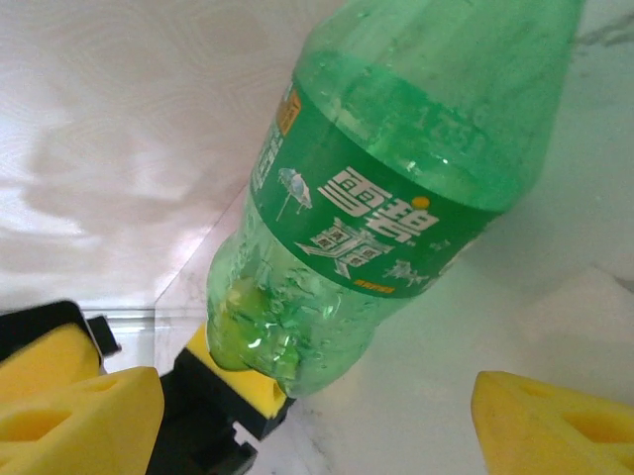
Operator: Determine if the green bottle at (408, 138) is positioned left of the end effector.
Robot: no
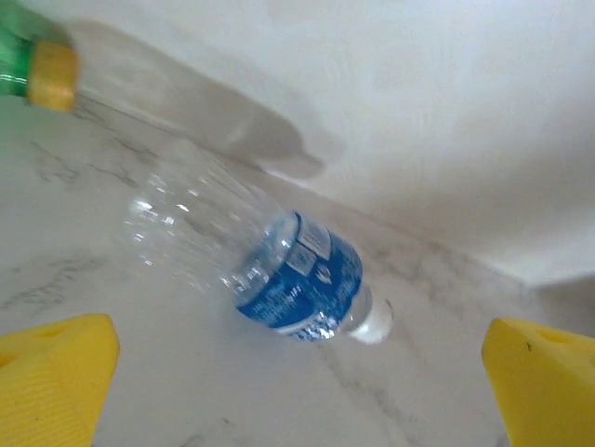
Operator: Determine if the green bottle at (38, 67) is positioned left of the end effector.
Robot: yes
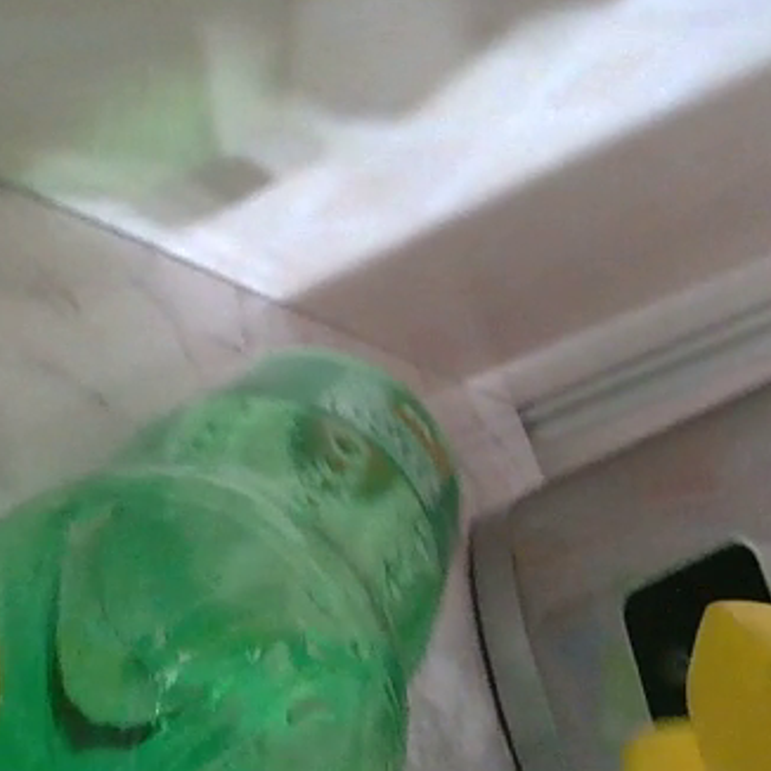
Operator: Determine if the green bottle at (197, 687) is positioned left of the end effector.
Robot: yes
